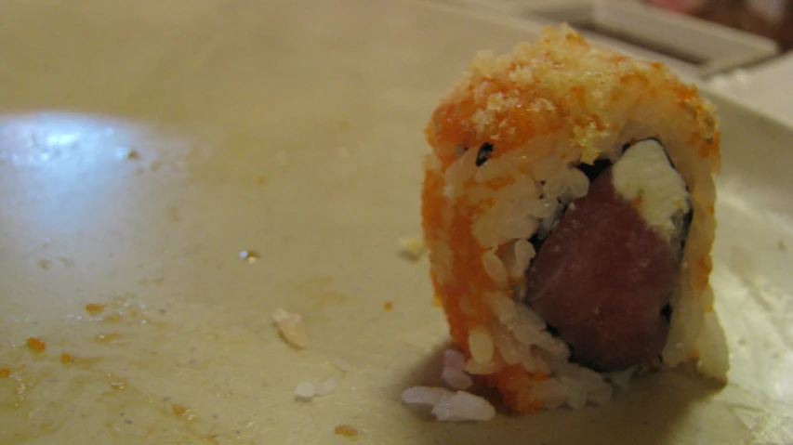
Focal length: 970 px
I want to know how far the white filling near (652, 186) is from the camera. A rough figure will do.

Approximately 4 inches.

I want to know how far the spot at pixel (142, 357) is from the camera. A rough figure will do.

Approximately 5 inches.

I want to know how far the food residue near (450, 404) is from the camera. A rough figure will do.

Approximately 4 inches.

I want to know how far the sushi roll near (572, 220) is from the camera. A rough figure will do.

Approximately 4 inches.

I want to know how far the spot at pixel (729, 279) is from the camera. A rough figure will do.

Approximately 5 inches.

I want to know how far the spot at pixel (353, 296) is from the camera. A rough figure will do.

Approximately 5 inches.

